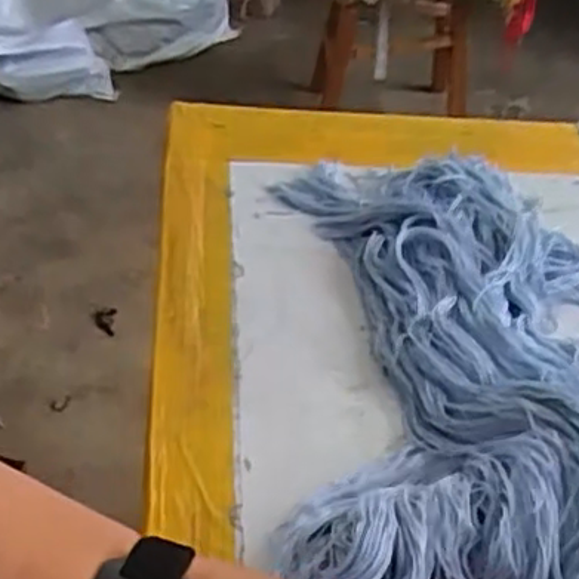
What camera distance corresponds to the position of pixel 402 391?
52.2 cm

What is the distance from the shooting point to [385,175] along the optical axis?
0.70 metres

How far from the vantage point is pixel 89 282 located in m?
1.60

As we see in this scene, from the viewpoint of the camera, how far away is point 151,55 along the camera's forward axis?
222.2cm

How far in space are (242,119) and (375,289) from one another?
23.8 cm

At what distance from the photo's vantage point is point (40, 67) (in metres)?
1.94

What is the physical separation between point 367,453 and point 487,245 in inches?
7.97

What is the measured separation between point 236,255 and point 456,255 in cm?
14.8

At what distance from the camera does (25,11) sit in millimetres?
1804

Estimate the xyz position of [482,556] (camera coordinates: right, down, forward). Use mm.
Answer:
(90, 125, 403)

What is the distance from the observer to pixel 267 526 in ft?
1.47

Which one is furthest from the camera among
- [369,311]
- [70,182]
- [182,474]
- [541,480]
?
[70,182]

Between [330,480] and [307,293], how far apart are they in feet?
0.53

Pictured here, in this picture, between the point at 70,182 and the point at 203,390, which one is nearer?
the point at 203,390

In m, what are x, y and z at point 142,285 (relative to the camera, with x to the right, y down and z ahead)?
(-0.252, -0.003, 1.555)

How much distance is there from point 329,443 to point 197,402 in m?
0.08

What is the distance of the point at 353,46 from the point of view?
1.94 m

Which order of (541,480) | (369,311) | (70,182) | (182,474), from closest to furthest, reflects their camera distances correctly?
1. (541,480)
2. (182,474)
3. (369,311)
4. (70,182)

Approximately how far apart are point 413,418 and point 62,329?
110.7 cm

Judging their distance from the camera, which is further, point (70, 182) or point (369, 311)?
point (70, 182)

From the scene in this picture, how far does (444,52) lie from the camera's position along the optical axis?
188.8 centimetres

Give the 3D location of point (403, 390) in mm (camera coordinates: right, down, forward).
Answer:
(67, 60, 522)
